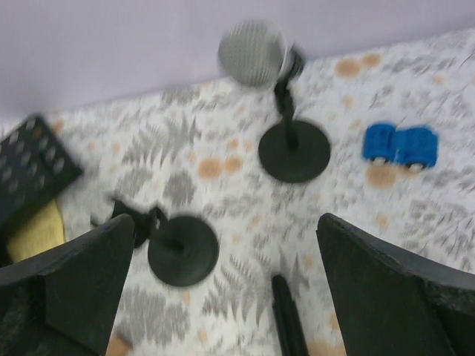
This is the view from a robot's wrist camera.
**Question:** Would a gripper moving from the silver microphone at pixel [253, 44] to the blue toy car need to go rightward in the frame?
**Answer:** yes

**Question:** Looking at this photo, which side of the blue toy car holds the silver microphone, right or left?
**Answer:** left

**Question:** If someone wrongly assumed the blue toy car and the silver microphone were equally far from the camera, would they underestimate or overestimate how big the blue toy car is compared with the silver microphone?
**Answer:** underestimate

